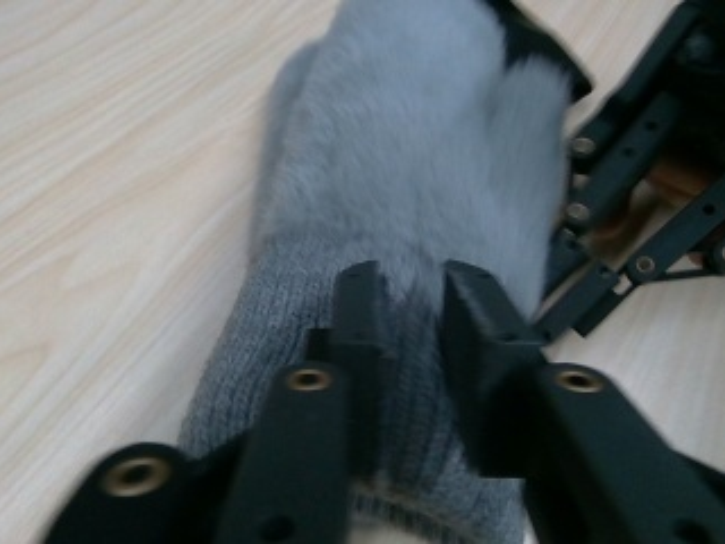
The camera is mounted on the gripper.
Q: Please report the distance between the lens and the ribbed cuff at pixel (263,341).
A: Its depth is about 12.2cm.
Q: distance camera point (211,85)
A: Looks like 24.8cm.
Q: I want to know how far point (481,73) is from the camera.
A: It's roughly 18.5cm from the lens.
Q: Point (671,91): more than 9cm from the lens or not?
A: yes
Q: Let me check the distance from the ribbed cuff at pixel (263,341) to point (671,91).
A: They're about 15.7cm apart.
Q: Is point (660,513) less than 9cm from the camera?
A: yes
